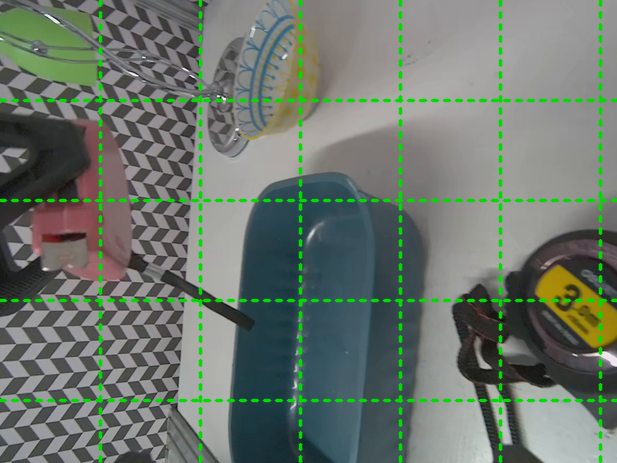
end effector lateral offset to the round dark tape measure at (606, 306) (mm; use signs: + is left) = -107
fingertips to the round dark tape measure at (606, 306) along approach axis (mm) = 45
